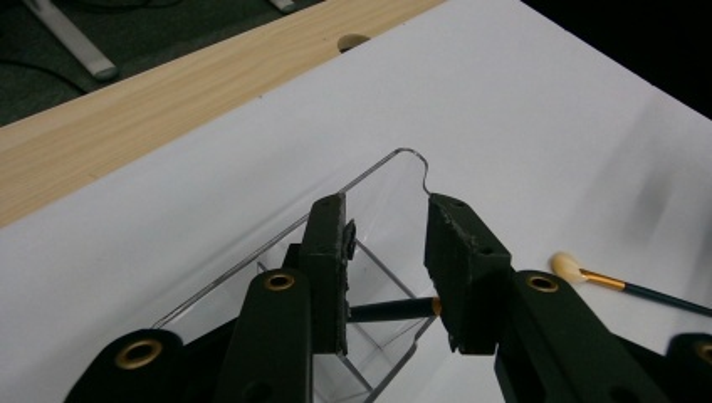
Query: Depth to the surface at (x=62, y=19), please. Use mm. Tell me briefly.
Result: From the viewpoint of this photo, the surface at (x=62, y=19) is 1199 mm away.
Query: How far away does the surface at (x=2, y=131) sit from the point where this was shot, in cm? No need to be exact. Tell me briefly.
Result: The surface at (x=2, y=131) sits 27 cm from the camera.
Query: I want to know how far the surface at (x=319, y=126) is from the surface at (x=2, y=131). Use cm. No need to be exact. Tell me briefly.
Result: The 3D distance between the surface at (x=319, y=126) and the surface at (x=2, y=131) comes to 23 cm.
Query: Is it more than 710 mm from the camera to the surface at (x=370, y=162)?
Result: no
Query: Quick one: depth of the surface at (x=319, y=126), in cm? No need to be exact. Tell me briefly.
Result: The depth of the surface at (x=319, y=126) is 30 cm.
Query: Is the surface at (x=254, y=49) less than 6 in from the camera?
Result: no
